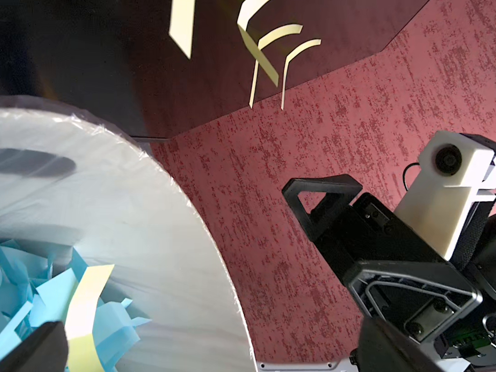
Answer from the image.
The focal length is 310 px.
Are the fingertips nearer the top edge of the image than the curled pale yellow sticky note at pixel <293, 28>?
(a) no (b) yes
a
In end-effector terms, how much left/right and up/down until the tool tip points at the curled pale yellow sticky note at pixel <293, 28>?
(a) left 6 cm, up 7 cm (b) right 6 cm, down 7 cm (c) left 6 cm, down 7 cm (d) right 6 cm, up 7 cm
d
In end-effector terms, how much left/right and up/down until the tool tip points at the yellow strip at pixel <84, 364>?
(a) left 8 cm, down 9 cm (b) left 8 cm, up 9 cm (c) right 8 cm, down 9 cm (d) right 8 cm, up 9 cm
a
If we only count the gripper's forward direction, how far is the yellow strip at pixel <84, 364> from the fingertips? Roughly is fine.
5 cm
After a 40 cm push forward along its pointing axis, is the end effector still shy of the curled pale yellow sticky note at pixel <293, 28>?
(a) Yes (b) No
b
